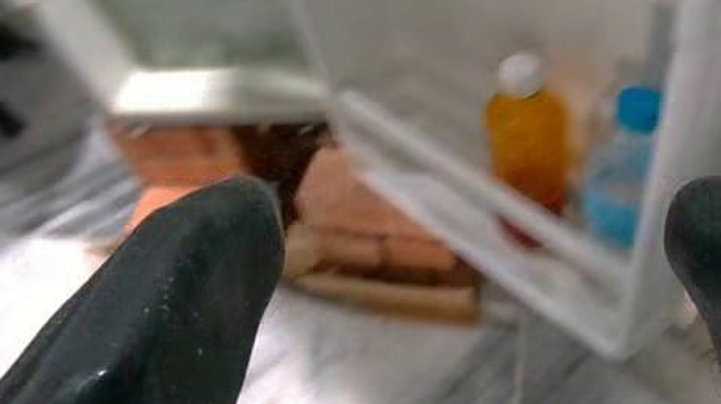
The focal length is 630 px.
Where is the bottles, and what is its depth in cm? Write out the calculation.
Location: (530, 136)
Edge pixels: (488, 132), (565, 132)
Size in the image = 565 - 488 = 77 px
Real size ~ 5.8 cm
Distance = focal length * real size / size in the image = 630 * 5.8 / 77 = 47.5 cm
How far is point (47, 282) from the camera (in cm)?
97.6
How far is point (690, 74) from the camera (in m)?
0.272
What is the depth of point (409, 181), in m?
0.591
